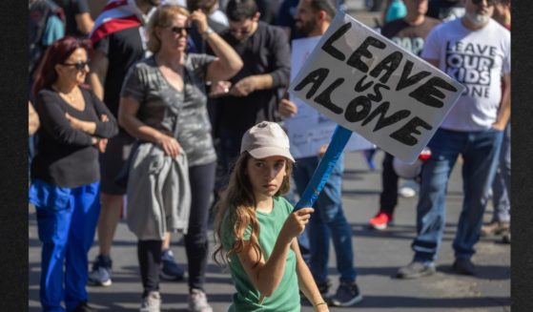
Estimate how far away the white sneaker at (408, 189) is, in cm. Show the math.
Edge pixels: (398, 188), (418, 188)
Physical size across the view ≈ 18.5 cm
Size in the image = 418 - 398 = 20 px
Focal length ≈ 1150 px
Depth = focal length * physical size / size in the image = 1150 * 18.5 / 20 = 1063.8 cm
